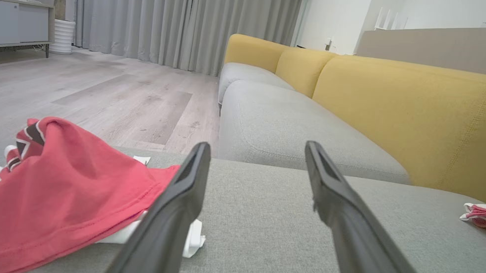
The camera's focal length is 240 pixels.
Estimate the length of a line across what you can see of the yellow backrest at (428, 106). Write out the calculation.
Real size ~ 41.0 cm
Endpoints: (410, 179), (438, 67)
Size in the image = sqrt((438 - 410)**2 + (179 - 67)**2) = 115 px
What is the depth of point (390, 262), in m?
0.059
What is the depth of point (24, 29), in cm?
194.0
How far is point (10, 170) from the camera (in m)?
0.228
